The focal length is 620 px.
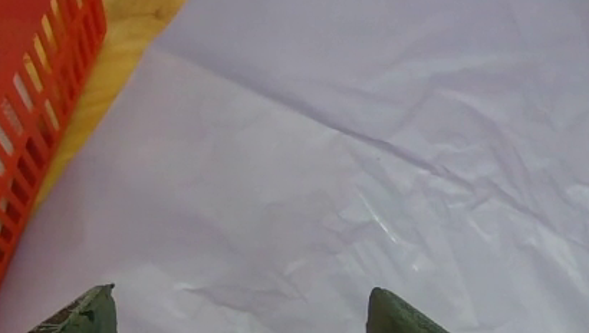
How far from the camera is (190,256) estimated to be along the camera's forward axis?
1.401 feet

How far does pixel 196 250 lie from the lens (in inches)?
16.89

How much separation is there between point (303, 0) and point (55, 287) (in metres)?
0.304

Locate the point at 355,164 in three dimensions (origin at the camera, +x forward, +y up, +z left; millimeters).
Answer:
(463, 1, -44)

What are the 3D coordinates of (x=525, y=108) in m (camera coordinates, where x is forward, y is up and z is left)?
(0.488, 0.043, -0.172)

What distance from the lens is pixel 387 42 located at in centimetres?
51.4

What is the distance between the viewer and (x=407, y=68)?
0.503 meters

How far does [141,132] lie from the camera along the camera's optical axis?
1.550 ft

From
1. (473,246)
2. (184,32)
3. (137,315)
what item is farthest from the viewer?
(184,32)

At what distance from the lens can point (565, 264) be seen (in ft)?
1.419

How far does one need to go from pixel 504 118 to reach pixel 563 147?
0.046 m

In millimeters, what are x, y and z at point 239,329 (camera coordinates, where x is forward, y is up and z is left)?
(400, -107, 37)

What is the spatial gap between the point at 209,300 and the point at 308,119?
158 mm

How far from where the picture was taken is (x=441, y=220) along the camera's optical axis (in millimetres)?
445

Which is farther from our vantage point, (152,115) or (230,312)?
(152,115)

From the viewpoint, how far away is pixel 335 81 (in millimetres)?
497

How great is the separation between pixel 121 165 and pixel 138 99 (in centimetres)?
5.8

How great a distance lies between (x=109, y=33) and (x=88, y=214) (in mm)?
163

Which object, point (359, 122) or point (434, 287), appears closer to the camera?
point (434, 287)

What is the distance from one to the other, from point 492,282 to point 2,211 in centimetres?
32.8

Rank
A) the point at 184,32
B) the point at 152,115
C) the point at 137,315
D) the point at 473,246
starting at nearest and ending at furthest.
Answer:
the point at 137,315 → the point at 473,246 → the point at 152,115 → the point at 184,32

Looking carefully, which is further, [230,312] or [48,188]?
[48,188]

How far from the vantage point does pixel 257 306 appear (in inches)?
16.11
